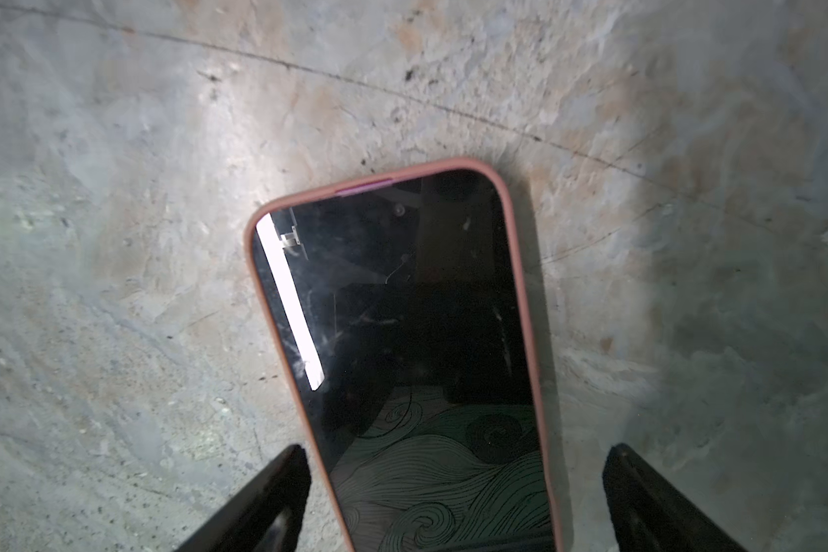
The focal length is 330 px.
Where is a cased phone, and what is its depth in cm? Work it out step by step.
Pixel: (406, 315)
Edges: (294, 402), (537, 361)
Size in the image = sqrt((537 - 294)^2 + (402 - 361)^2) = 246 px
True size: about 7.6 cm
Distance from the camera = focal length * true size / size in the image = 330 * 7.6 / 246 = 10.2 cm
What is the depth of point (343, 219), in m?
0.090
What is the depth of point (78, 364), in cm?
11.2
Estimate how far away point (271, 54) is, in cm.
9.1
